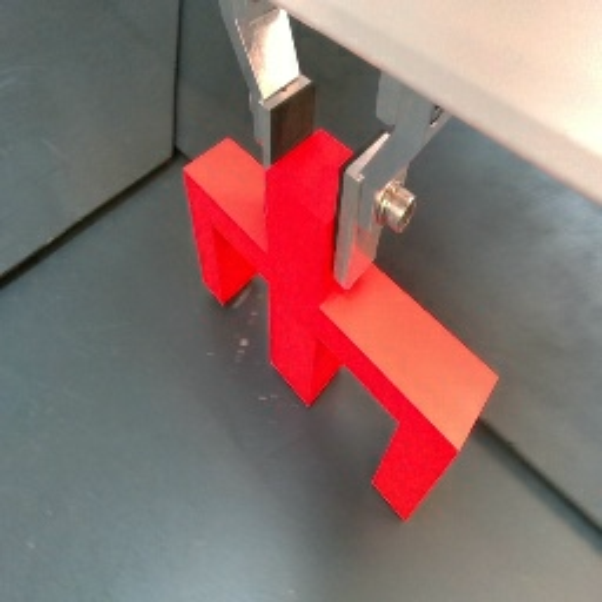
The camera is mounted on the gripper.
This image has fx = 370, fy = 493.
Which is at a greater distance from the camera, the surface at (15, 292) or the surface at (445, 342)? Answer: the surface at (15, 292)
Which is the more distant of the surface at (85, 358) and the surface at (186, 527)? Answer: the surface at (85, 358)
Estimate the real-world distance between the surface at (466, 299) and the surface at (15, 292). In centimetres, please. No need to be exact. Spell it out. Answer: twenty-eight centimetres
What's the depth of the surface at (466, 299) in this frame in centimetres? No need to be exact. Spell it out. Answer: twenty centimetres
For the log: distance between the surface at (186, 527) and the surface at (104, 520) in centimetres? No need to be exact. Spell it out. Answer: four centimetres
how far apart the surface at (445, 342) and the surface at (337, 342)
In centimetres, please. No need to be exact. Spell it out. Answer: four centimetres
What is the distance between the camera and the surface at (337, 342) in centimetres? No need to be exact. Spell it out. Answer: sixteen centimetres
